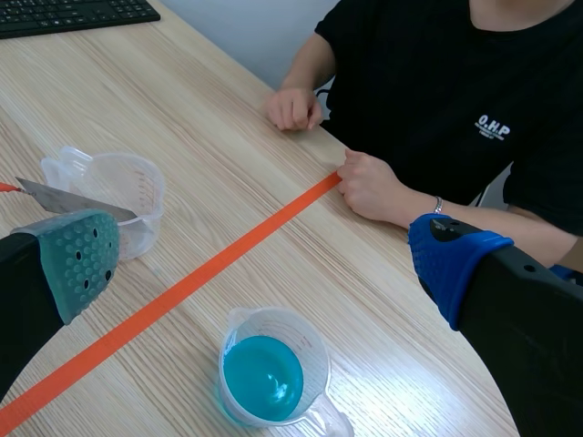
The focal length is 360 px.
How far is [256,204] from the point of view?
0.494 meters

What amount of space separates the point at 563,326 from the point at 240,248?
399 mm

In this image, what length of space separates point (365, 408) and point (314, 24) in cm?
82.5

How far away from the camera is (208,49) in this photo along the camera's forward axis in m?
0.694

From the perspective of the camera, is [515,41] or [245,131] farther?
[245,131]

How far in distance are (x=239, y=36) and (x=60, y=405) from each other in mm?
834

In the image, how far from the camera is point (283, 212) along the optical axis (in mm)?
499

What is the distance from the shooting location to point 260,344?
0.345 metres

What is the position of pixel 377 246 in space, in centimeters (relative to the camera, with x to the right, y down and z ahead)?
(11.5, 4.3, 51.2)

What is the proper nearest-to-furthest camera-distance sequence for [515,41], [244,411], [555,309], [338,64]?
[555,309]
[244,411]
[515,41]
[338,64]

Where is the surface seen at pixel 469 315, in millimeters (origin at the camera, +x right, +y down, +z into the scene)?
(44, 25, 90)

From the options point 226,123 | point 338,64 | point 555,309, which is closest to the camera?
point 555,309

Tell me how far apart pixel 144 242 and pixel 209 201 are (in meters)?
0.117

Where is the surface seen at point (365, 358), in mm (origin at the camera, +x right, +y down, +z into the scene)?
(78, 161, 403)

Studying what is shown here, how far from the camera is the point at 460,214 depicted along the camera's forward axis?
51.1 centimetres

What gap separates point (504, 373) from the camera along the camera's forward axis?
7.7 centimetres

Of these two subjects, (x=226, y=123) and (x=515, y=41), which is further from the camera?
(x=226, y=123)

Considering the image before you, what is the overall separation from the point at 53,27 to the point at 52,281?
27.16 inches

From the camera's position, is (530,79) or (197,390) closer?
(197,390)

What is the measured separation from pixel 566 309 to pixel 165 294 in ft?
1.236

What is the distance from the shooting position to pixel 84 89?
1.740ft

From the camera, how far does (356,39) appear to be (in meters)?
0.573

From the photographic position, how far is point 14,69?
51.3 centimetres
